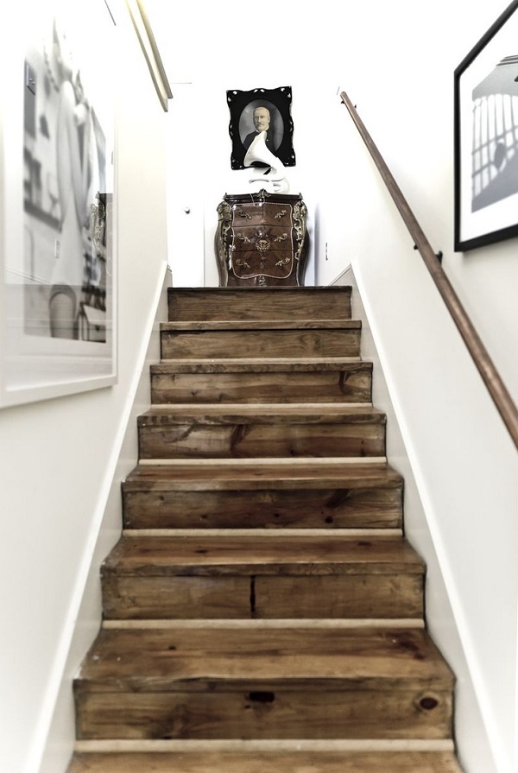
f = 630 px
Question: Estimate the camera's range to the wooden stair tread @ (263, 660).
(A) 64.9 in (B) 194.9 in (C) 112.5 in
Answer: (A)

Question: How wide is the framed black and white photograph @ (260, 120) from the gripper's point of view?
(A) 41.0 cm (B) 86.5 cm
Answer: (A)

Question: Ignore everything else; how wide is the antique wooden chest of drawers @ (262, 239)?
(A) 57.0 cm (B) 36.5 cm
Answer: (A)

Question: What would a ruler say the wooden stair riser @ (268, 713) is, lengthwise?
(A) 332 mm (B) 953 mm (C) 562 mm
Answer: (B)

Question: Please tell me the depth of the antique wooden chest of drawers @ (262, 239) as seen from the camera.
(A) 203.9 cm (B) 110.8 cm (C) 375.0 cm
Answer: (C)

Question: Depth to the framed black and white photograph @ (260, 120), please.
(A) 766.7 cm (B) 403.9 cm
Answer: (B)

